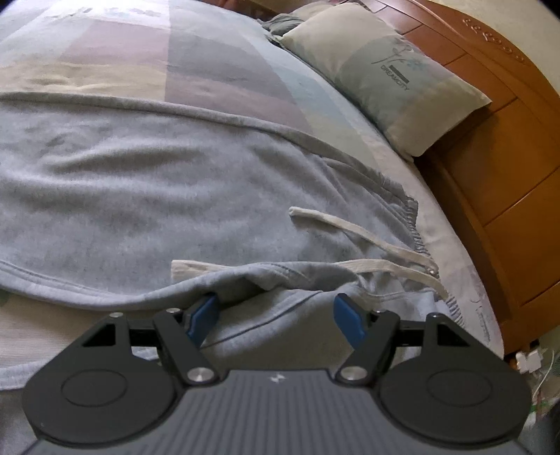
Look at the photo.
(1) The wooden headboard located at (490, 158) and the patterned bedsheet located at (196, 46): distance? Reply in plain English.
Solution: Approximately 79.9 centimeters.
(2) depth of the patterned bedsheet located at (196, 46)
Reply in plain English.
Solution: Roughly 38.6 centimeters from the viewpoint.
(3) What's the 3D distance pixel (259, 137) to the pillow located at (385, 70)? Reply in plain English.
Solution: I get 55.3 centimeters.
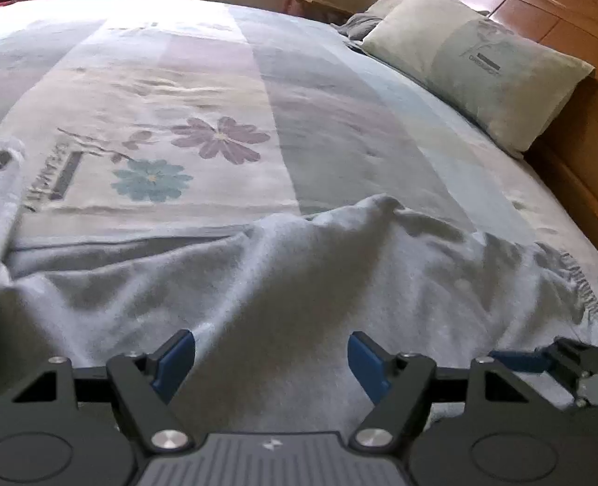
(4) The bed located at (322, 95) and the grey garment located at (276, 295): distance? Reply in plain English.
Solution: Approximately 43.3 centimeters.
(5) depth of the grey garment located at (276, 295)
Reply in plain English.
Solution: Roughly 20.8 centimeters from the viewpoint.
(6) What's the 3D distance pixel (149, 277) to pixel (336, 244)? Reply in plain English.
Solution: I get 13.5 centimeters.
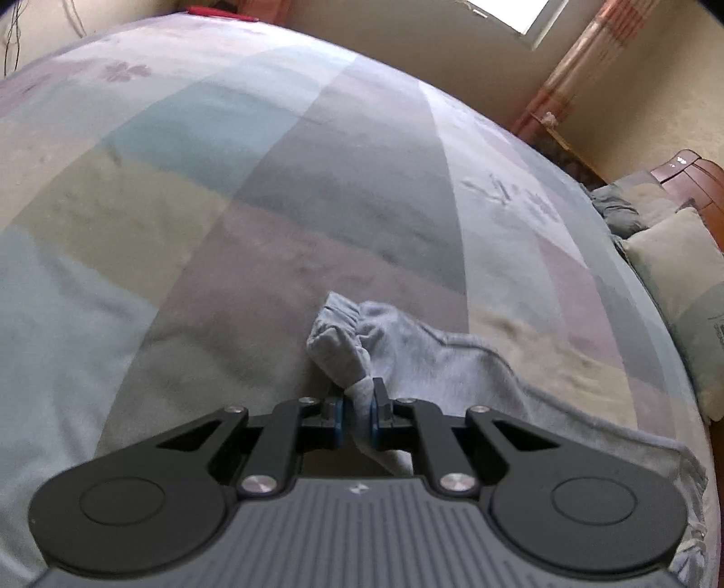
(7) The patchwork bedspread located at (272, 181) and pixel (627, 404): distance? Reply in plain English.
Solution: Approximately 54.4 centimeters.
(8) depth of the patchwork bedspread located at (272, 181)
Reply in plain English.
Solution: Roughly 30.0 centimeters from the viewpoint.
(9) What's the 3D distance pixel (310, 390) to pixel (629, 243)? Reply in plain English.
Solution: I get 115.2 centimeters.
